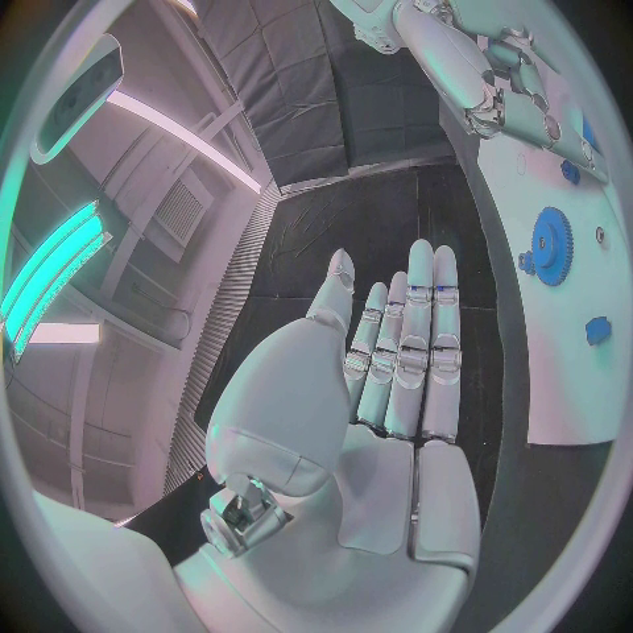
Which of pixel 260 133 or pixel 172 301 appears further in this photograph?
pixel 172 301

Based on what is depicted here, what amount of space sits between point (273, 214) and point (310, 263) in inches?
29.75

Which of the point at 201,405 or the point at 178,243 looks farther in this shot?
the point at 178,243

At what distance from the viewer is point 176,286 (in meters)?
1.68

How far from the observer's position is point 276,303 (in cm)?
106.5

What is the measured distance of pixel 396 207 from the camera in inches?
33.93

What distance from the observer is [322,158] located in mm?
1053

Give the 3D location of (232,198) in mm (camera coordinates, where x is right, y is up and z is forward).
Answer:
(-1178, 1324, 2051)

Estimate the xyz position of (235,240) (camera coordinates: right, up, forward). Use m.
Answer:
(-0.954, 0.723, 1.822)

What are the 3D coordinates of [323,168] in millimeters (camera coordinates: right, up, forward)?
(30, 871, 1105)

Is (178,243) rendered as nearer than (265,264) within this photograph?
No

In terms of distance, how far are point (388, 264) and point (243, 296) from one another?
1.05 meters

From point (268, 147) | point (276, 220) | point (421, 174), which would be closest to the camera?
point (421, 174)

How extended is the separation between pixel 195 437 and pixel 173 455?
483mm

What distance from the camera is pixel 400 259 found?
759 mm

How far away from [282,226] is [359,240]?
70.2cm

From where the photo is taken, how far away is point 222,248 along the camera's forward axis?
182.7cm

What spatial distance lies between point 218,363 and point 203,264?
1.21 meters

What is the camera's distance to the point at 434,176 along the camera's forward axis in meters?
0.81

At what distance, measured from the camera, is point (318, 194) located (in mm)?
1236

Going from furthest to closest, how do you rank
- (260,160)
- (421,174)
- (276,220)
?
(260,160), (276,220), (421,174)

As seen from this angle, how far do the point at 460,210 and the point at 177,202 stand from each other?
8.563 feet

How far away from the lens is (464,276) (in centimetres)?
59.8
